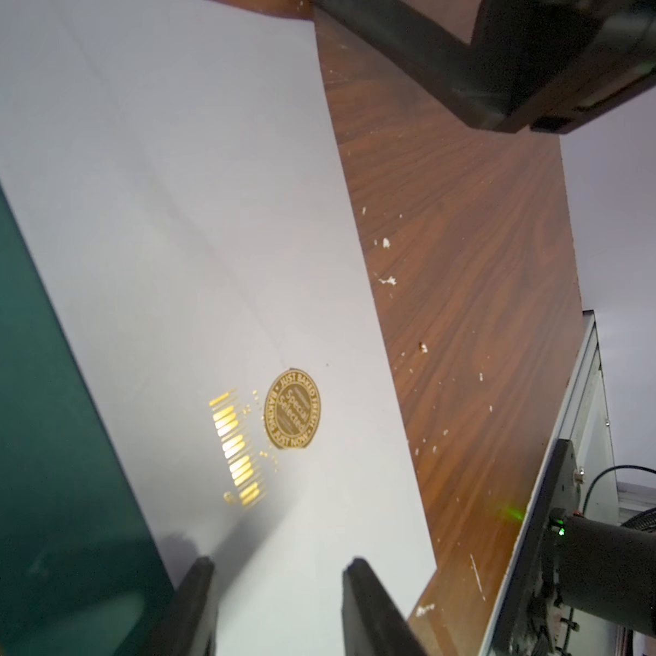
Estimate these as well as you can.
Q1. Across the image, toward the round gold seal at <291, 404>, which way does the cream envelope at <149, 112> need to go? Left or right?
A1. right

Q2. Say the robot moves its gripper 2 cm forward in the direction it's pointing. Would the fingertips end up past where they'd be level with the round gold seal at <291, 404>?
A2. No

Q3. Which vertical direction in image space decreases the gripper's distance from the round gold seal at <291, 404>?
A3. up

Q4. In the image, is the round gold seal at <291, 404> up or down from the cream envelope at <149, 112>?
A4. down

Q5. Would a 2 cm forward shift leave the gripper's fingertips short of the cream envelope at <149, 112>?
A5. Yes

